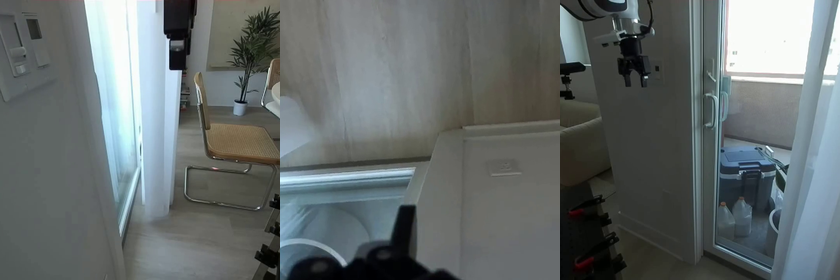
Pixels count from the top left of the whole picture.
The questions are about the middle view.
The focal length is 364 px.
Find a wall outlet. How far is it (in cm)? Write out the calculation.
Pixel: (503, 167)
Endpoints: (487, 168), (518, 166)
Span in pixels = sqrt((518 - 487)^2 + (168 - 166)^2) = 31 px
Real span ≈ 7.2 cm
Depth = focal length * real span / span in pixels = 364 * 7.2 / 31 = 84.5 cm
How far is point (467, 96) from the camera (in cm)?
121.9
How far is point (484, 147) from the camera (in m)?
1.008
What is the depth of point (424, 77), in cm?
120.7
